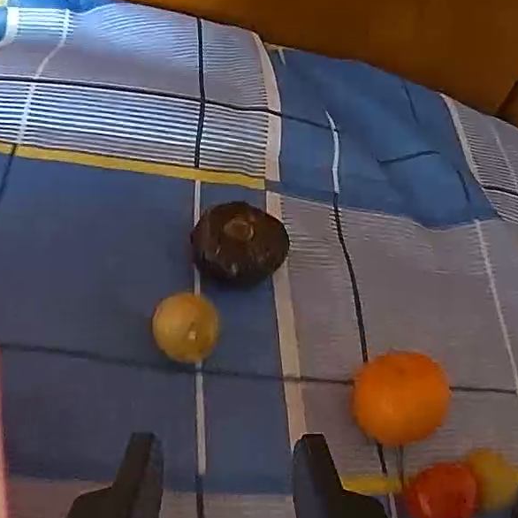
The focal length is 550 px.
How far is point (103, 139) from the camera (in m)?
0.269
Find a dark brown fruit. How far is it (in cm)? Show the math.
Position in the image: (240, 246)
Edge pixels: (196, 224), (279, 265)
Span in pixels = sqrt((279 - 196)^2 + (265 - 224)^2) = 93 px
True span ≈ 4.1 cm
Depth = focal length * true span / span in pixels = 550 * 4.1 / 93 = 24.2 cm
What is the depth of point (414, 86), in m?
0.372
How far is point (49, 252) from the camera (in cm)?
22.6
